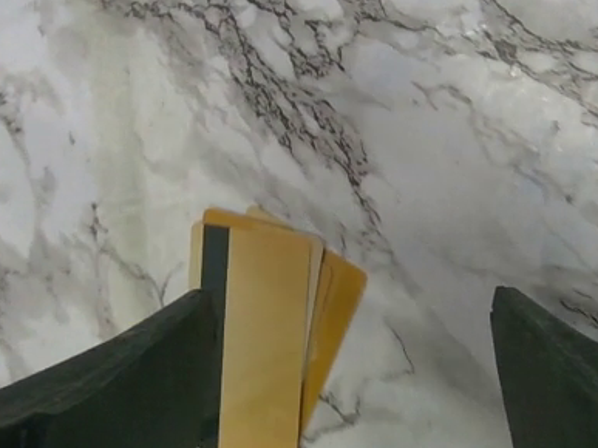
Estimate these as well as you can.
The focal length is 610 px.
Could you tell me how far apart the point at (130, 447) and the point at (54, 343) really are (centimetres)?
Answer: 21 centimeters
Could you tell me how far apart the point at (34, 193) and the point at (538, 153) really are (centimetres)?
Answer: 23 centimeters
Could you tell me how far apart the point at (283, 428) and the point at (257, 187) really are (centimetres)?
Answer: 8 centimeters
The point at (34, 193) further away than the point at (130, 447)? Return a boolean.
Answer: True
Which object, the point at (538, 153) or the point at (54, 343), has more distance to the camera?
Answer: The point at (54, 343)
Please compare the point at (8, 306) and the point at (257, 187) and say which is nearer to the camera.
Answer: The point at (257, 187)
